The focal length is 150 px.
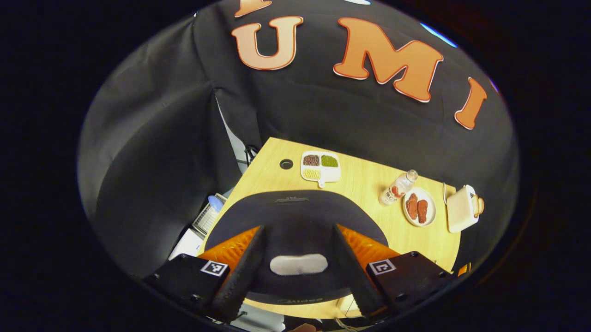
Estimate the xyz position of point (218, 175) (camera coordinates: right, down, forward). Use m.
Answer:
(-0.666, 0.067, 1.117)

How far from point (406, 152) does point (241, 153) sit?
48.56 inches

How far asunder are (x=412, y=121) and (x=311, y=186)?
0.466 m

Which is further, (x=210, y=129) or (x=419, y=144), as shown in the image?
(x=210, y=129)

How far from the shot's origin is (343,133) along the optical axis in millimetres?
567

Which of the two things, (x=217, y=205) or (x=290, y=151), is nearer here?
(x=290, y=151)

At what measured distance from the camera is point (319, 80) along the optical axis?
16.99 inches

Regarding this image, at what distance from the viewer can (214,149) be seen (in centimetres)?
95.0

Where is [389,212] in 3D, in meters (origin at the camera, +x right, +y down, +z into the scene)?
(0.366, 0.197, 0.477)

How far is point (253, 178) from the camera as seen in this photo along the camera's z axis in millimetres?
576

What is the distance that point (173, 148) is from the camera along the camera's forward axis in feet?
1.872

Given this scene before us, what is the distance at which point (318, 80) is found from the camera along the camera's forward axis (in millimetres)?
430

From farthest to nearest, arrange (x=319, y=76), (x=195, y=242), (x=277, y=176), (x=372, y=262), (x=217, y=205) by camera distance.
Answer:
1. (x=217, y=205)
2. (x=195, y=242)
3. (x=277, y=176)
4. (x=319, y=76)
5. (x=372, y=262)

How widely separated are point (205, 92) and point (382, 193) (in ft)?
3.432

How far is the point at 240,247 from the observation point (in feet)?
0.320

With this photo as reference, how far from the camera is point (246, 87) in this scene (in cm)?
65.2

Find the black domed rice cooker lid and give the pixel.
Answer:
[296, 216]

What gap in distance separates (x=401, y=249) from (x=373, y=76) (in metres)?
0.709
